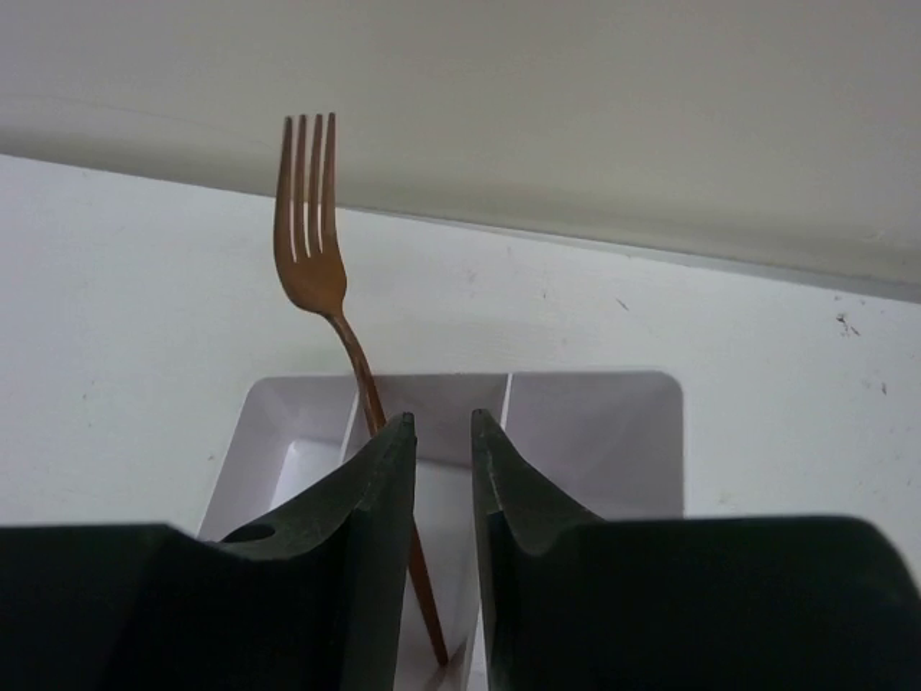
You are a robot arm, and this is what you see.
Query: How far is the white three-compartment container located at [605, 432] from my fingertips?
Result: About 7.0 centimeters
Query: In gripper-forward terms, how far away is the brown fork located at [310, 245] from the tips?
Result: About 5.6 centimeters
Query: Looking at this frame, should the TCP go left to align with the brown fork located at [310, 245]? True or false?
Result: True
